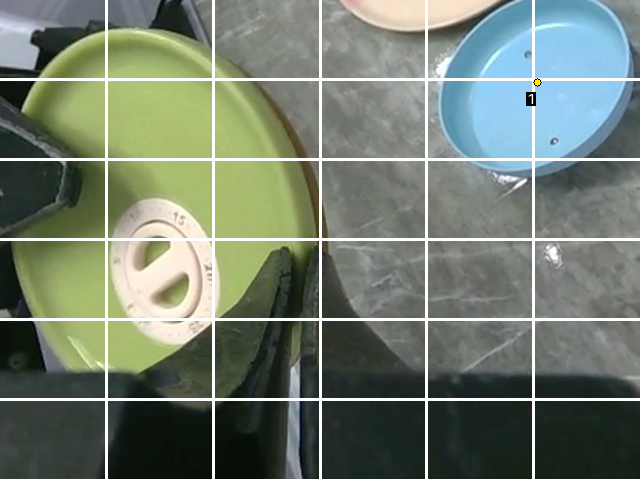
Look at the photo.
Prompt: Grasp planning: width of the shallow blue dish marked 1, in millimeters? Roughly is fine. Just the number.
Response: 112

